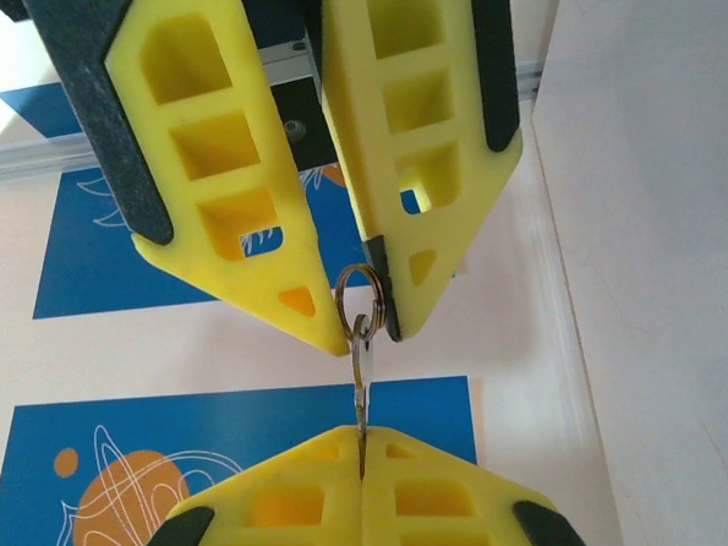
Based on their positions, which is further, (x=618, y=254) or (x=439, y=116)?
(x=618, y=254)

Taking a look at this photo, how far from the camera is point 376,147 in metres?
0.073

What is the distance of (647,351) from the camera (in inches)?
14.38

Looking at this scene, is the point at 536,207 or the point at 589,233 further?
the point at 536,207

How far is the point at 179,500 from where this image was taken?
1.869 feet

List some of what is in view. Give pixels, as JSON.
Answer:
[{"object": "split ring", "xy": [359, 302]}, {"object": "small silver key", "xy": [361, 398]}]

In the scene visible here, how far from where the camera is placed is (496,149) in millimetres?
76

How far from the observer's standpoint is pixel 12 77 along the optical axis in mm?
651

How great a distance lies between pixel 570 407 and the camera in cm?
53.0

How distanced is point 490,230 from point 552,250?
0.080 meters

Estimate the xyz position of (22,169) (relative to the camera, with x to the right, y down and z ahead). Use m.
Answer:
(-0.594, -0.180, 0.820)

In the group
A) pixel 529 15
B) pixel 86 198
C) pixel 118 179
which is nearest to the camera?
pixel 118 179

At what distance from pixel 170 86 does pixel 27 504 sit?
74.6cm

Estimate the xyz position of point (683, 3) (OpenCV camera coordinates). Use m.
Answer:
(0.180, -0.153, 0.273)

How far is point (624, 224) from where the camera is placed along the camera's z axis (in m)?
0.385

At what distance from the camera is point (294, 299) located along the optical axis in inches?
3.06

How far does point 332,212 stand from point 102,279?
0.358 metres

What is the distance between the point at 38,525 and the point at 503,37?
2.495 feet
